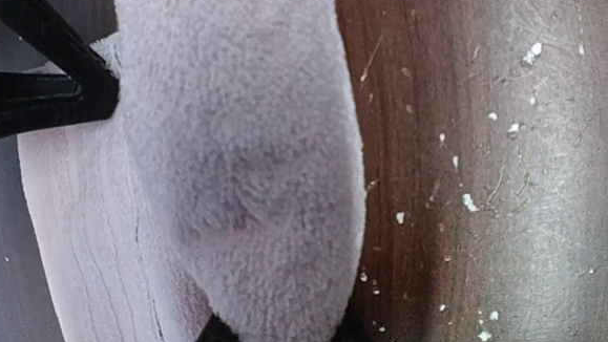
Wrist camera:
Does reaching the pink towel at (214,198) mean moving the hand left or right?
Left.
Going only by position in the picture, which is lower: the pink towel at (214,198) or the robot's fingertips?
The robot's fingertips.
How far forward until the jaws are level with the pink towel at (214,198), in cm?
1.5 cm.
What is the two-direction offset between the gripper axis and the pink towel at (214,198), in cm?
2.0 cm to the left, 2.8 cm up.
